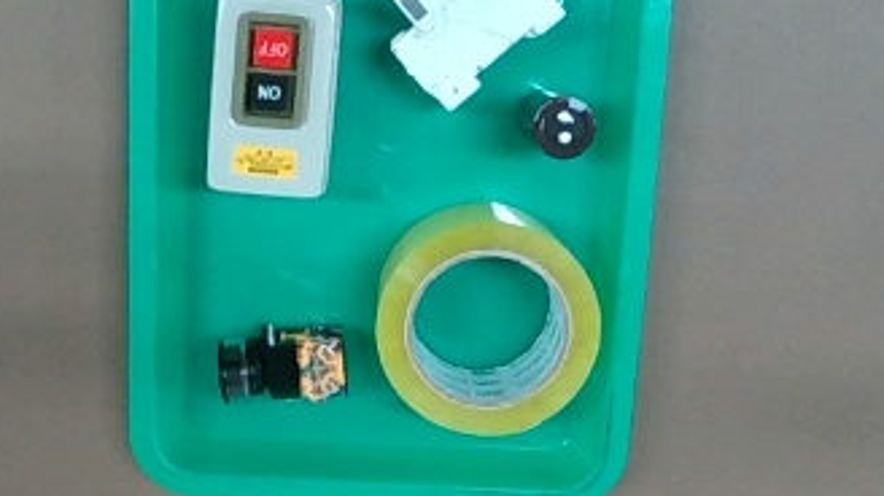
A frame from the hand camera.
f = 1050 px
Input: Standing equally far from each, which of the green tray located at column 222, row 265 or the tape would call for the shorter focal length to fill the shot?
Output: The green tray.
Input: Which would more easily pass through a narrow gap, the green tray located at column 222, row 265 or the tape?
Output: The tape.
